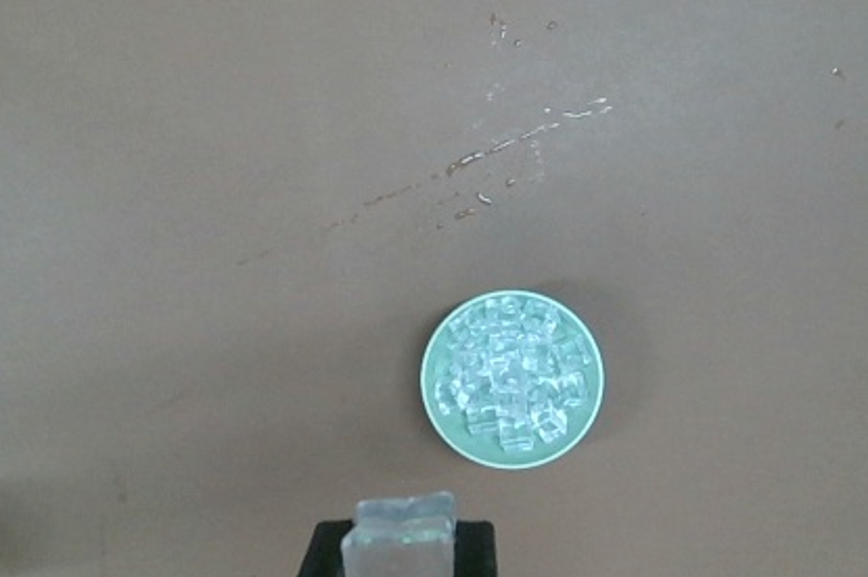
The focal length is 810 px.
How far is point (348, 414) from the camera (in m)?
0.658
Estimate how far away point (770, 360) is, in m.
0.641
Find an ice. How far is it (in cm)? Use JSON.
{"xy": [398, 550], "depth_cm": 14.5}
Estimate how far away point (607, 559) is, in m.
0.663
